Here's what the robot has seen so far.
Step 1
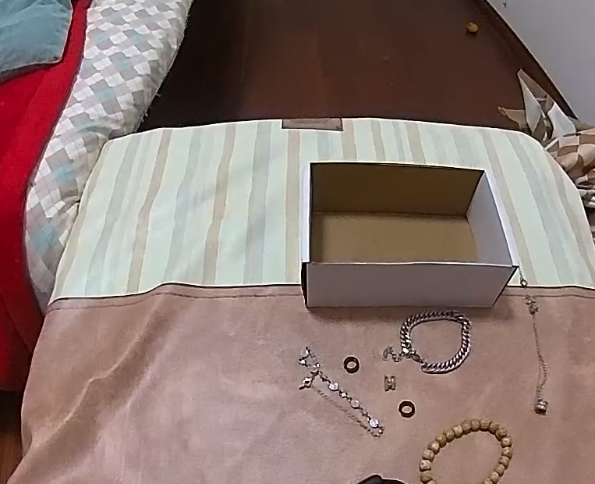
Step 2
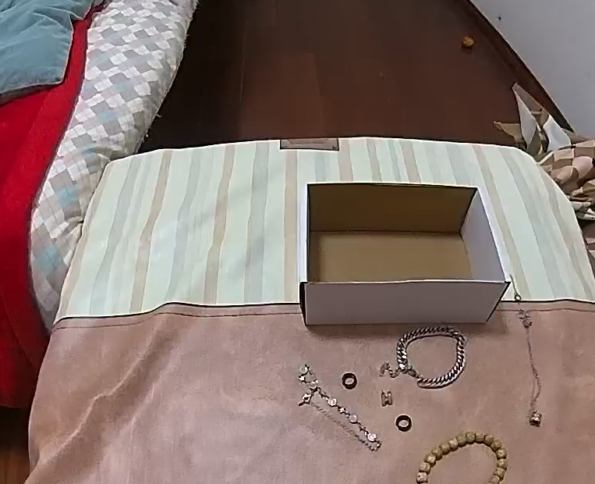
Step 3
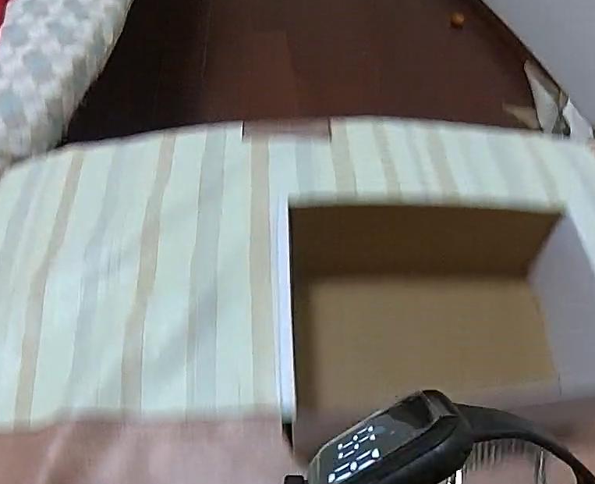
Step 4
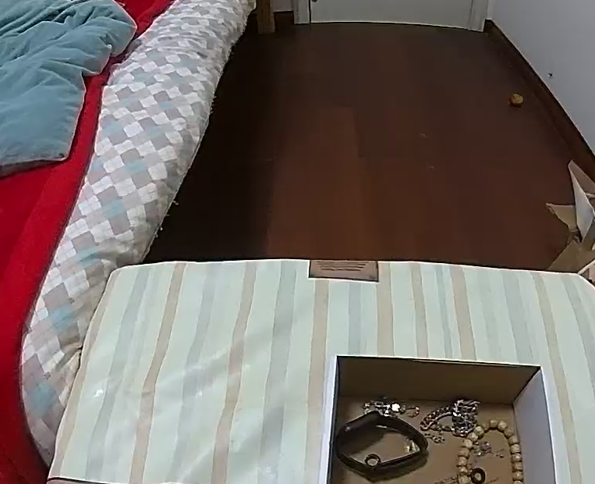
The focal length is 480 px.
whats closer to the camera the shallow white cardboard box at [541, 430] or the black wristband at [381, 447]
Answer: the shallow white cardboard box
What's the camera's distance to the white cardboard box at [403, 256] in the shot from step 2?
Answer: 49.2 centimeters
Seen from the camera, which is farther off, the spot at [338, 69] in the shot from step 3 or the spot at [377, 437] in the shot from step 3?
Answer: the spot at [338, 69] in the shot from step 3
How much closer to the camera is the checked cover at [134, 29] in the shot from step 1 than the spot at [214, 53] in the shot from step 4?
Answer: 23.5 centimeters
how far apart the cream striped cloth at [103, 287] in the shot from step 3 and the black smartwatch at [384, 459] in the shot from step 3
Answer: 26.9 centimeters
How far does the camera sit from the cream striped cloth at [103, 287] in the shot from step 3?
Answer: 30.8 centimeters
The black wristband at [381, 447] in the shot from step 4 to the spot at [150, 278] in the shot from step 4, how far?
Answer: 31.5 centimeters
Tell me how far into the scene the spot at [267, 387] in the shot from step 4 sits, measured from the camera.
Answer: 42.2 centimeters
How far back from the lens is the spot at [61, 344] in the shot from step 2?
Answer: 43.8 centimeters
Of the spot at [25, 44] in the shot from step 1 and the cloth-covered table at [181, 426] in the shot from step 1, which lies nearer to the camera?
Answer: the cloth-covered table at [181, 426] in the shot from step 1
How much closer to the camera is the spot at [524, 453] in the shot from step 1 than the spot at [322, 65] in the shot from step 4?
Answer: 153.0 centimeters
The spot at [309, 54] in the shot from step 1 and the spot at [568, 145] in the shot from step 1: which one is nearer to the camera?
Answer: the spot at [568, 145] in the shot from step 1
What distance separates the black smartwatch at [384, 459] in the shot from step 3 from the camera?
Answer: 8.4 centimeters
